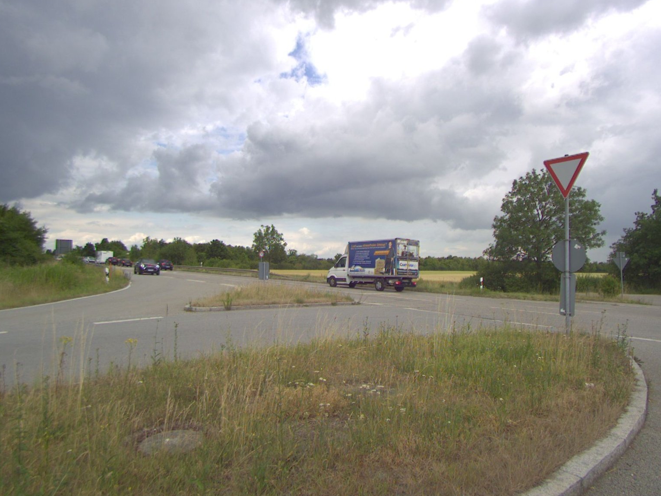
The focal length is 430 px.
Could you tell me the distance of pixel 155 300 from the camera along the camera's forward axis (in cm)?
1402

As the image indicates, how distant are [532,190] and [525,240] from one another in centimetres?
340

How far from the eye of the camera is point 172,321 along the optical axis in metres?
9.42

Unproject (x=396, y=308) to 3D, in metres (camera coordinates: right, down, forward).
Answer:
(1.94, 1.72, 12.58)

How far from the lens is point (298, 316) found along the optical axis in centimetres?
1058

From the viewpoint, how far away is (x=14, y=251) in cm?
3142

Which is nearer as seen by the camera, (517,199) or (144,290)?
(144,290)

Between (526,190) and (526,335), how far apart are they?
26.5 metres

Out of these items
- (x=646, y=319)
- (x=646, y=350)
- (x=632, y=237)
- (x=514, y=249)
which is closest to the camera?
(x=646, y=350)

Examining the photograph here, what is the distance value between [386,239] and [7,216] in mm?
31467

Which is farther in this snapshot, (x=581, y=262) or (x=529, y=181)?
(x=529, y=181)

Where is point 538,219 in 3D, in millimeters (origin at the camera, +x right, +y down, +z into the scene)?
(15395, -2040, 31672)

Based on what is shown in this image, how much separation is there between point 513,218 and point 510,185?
3298 millimetres

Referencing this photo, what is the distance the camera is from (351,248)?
2834cm

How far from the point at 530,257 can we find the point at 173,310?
1152 inches

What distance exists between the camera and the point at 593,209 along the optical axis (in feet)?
101

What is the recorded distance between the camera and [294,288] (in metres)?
15.8

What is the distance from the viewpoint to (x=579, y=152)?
7.58 meters

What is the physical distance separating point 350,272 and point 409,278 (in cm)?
449

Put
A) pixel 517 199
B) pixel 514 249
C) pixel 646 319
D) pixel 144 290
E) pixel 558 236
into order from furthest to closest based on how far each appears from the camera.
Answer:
pixel 514 249 > pixel 517 199 > pixel 558 236 > pixel 144 290 > pixel 646 319

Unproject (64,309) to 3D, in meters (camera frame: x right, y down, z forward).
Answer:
(-7.32, 1.61, 11.59)

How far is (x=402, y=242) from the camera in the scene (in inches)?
976
